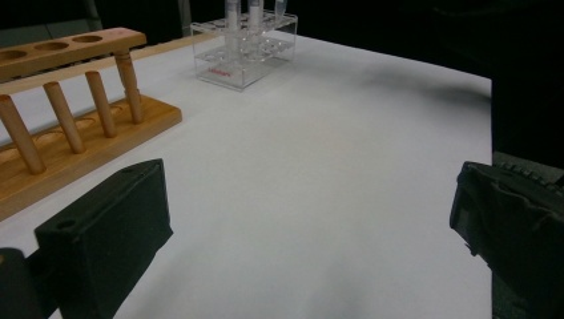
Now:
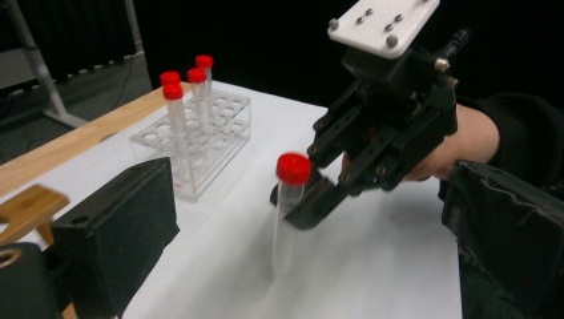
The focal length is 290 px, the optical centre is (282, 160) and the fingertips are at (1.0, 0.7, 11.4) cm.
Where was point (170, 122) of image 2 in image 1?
[226, 16]
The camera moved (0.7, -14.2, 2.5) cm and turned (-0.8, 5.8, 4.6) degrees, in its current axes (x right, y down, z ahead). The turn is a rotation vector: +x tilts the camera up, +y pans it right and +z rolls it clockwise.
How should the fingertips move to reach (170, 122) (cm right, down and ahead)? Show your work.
Same point in image 1: (226, 16)
Lens distortion: small
Corrected for the turn = (226, 16) rotated by (0.8, -5.8, -4.6) degrees = (182, 13)
Parallax in y = 13 - 122 = -109 px
Pixels from centre = 13 - 160 = -147 px
Depth = (focal length * move down - pixels from centre * move ahead) / parallax = (290 * (-14.2) - (-147) * 2.5) / (-109) = (-4118 - (-367.5)) / (-109) = -3750.5 / (-109) = 34.4 cm
Right of the camera = (x - centre x) * depth / focal length = (170 - 282) * 34.4 / 290 = -13.3 cm
Down from the camera = (y - centre y) * depth / focal length = (122 - 160) * 34.4 / 290 = -4.5 cm
From the fingertips = (right, down, depth) - fingertips = (-13.3, -4.5, 34.4) - (1.0, 0.7, 11.4) = (-14.3, -5.2, 23.0) cm
Between the fingers? no
